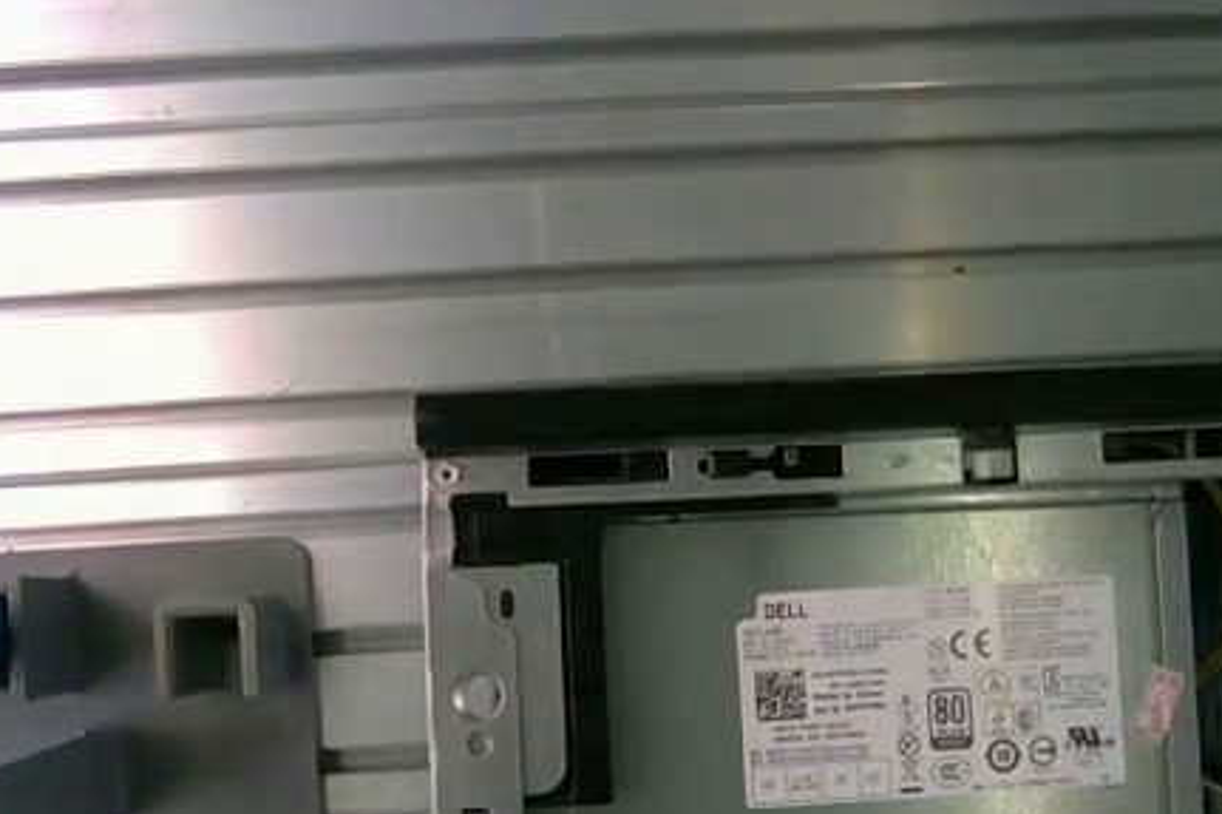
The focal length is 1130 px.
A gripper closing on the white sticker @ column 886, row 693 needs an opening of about 4 centimetres.
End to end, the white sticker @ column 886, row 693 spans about 8 centimetres.
